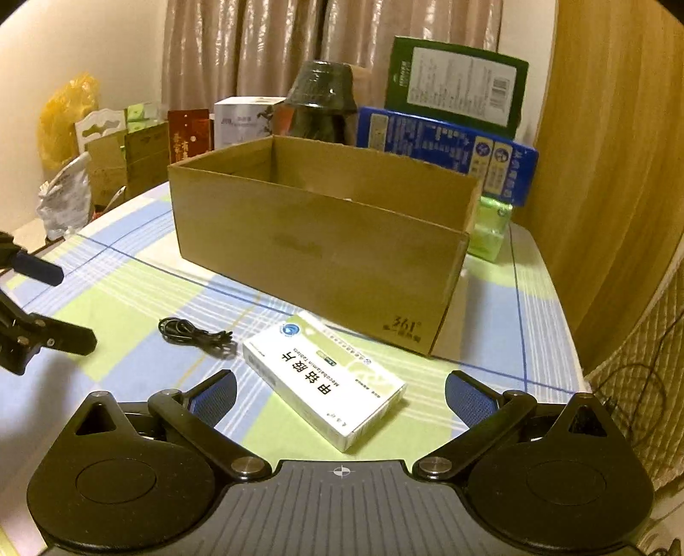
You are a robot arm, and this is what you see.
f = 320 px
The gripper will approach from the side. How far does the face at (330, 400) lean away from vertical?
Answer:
89°
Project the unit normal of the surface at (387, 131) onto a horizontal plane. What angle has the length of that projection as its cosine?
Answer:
0°
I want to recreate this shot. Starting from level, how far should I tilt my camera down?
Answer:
34°
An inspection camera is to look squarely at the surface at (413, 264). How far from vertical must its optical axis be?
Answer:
90°
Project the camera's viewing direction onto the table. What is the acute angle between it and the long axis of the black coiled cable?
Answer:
86°
